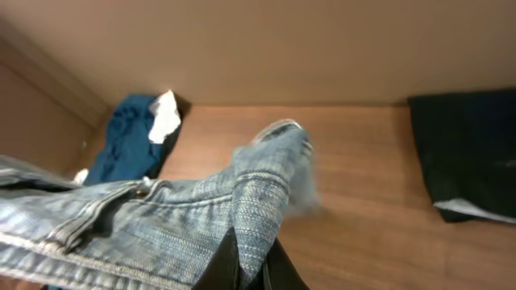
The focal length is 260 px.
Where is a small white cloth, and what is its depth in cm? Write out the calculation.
Location: (165, 113)
Edges: (164, 140), (165, 93)
Apparent size = sqrt((165 - 164)**2 + (140 - 93)**2) = 47 px
True size ~ 15.1 cm
Distance from the camera = focal length * true size / apparent size = 260 * 15.1 / 47 = 83.5 cm
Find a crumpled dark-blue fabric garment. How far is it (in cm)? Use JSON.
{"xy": [125, 141], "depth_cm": 83.5}
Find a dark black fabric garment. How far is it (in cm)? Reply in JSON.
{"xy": [467, 149], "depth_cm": 44.2}
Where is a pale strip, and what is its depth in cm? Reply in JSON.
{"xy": [476, 210], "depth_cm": 41.2}
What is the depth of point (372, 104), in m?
0.61
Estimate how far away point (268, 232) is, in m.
0.08
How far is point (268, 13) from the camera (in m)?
0.46
